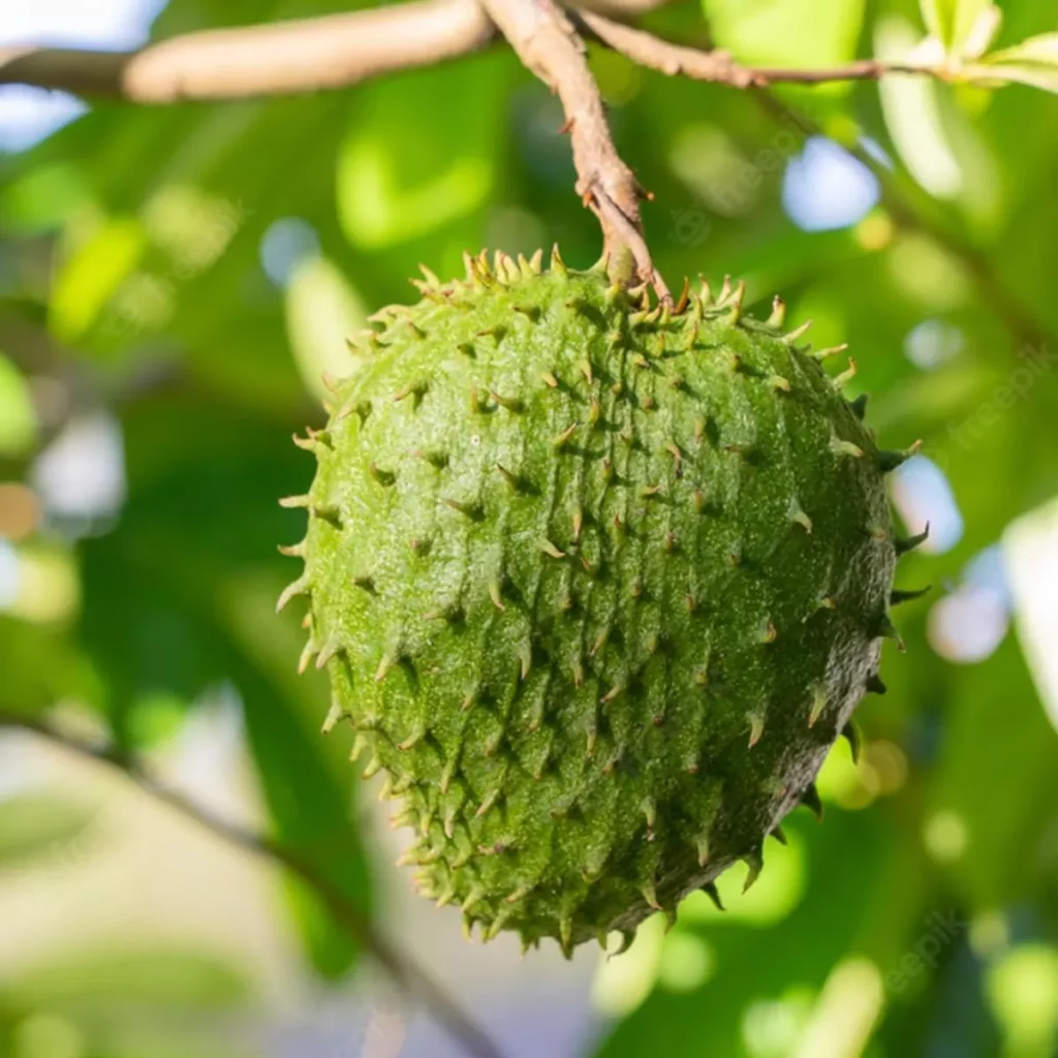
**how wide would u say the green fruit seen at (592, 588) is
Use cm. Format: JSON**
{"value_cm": 14.7}

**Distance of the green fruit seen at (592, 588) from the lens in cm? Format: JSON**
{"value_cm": 51.6}

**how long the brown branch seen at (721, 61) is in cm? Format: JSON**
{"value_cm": 9.0}

